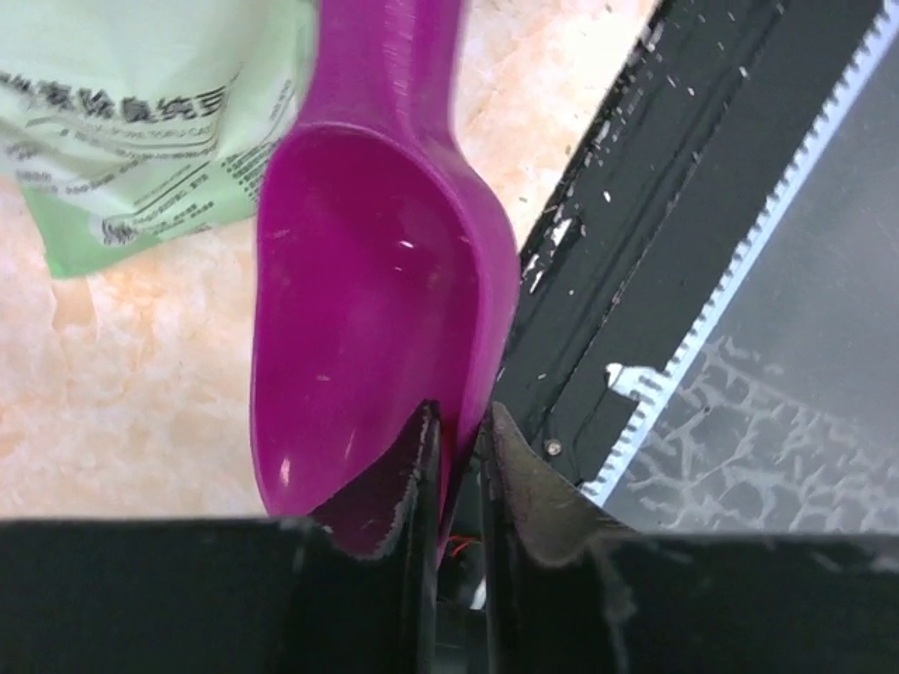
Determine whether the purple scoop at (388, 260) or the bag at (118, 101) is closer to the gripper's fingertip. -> The purple scoop, it's closer.
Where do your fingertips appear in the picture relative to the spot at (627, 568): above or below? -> In the picture, the fingertips are above the spot at (627, 568).
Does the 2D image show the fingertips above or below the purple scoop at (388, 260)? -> In the 2D image, the fingertips are below the purple scoop at (388, 260).
